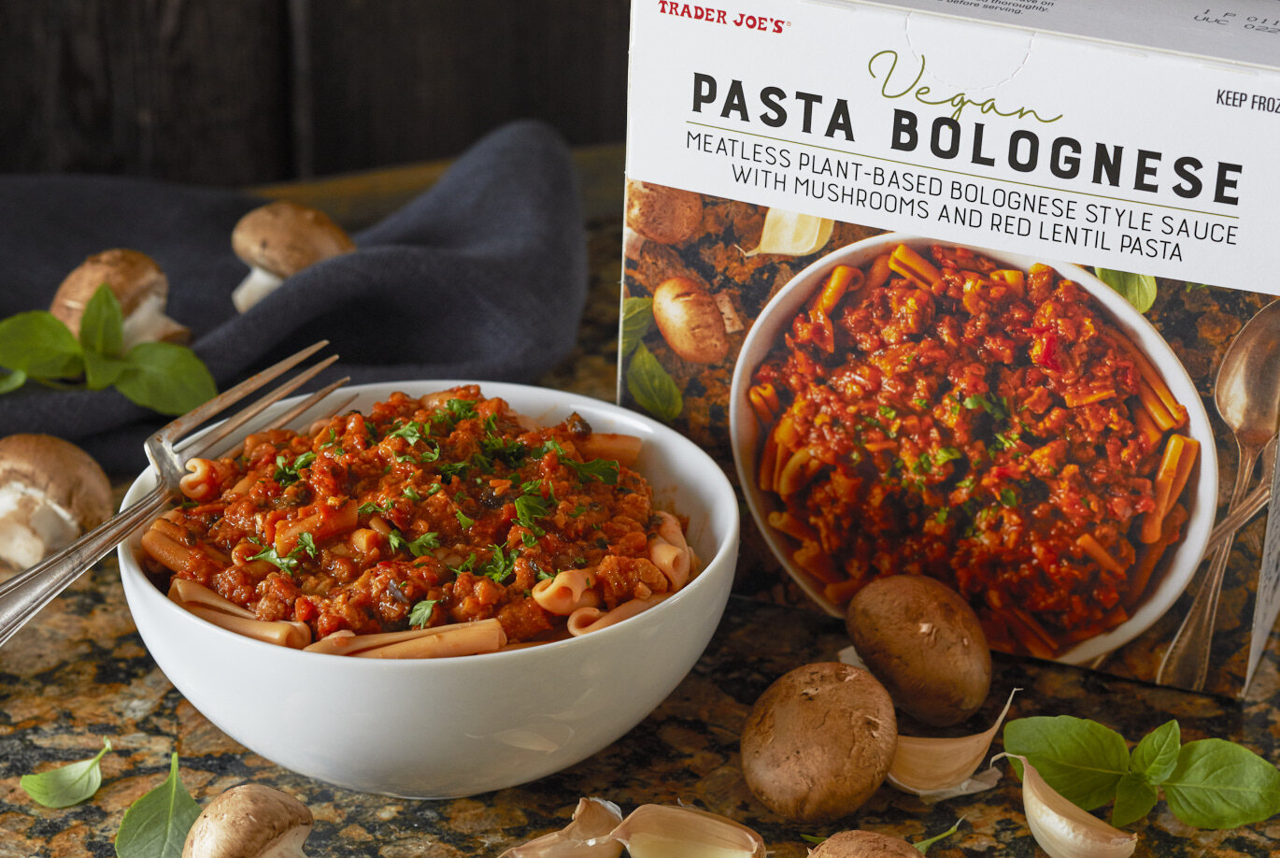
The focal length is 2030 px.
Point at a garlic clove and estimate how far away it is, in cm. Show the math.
Location: (945, 762)
Endpoints: (889, 782), (1020, 689)
Apparent size = √((1020 − 889)² + (782 − 689)²) = 161 px
True size ≈ 3.9 cm
Distance = focal length × true size / apparent size = 2030 × 3.9 / 161 = 49.2 cm
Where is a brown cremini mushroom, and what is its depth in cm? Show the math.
Location: (127, 291)
Endpoints: (66, 277), (190, 331)
Apparent size = √((190 − 66)² + (331 − 277)²) = 135 px
True size ≈ 4.4 cm
Distance = focal length × true size / apparent size = 2030 × 4.4 / 135 = 66.2 cm
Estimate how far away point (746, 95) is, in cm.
51.2
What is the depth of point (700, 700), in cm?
53.5
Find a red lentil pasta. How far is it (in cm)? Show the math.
Location: (419, 532)
Endpoints: (142, 539), (680, 524)
Apparent size = √((680 − 142)² + (539 − 524)²) = 538 px
True size ≈ 13.2 cm
Distance = focal length × true size / apparent size = 2030 × 13.2 / 538 = 49.8 cm
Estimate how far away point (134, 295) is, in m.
0.668
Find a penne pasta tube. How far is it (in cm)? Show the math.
Location: (608, 618)
Endpoints: (568, 628), (670, 595)
Apparent size = √((670 − 568)² + (628 − 595)²) = 107 px
True size ≈ 2.5 cm
Distance = focal length × true size / apparent size = 2030 × 2.5 / 107 = 47.4 cm
